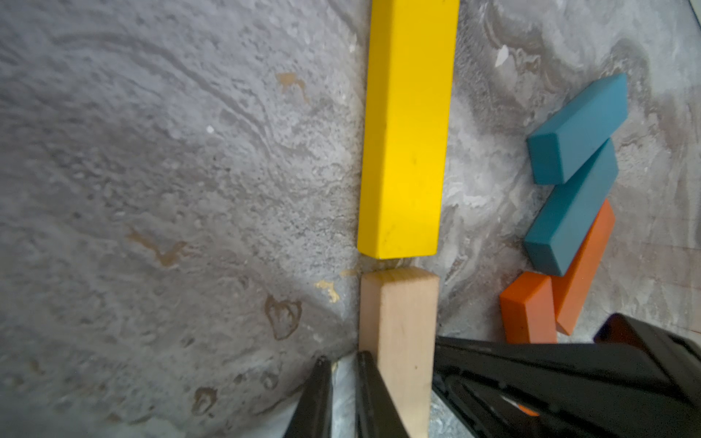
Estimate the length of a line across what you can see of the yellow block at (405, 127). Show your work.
True span ≈ 3.0 cm
Edge pixels: (365, 125), (447, 131)
Span in pixels = √((447 - 365)² + (131 - 125)²) = 82 px
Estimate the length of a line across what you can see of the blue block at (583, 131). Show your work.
True span ≈ 3.3 cm
Edge pixels: (561, 109), (599, 147)
Span in pixels = √((599 - 561)² + (147 - 109)²) = 54 px
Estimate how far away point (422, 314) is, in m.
0.093
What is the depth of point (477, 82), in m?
0.117
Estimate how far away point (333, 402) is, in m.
0.099
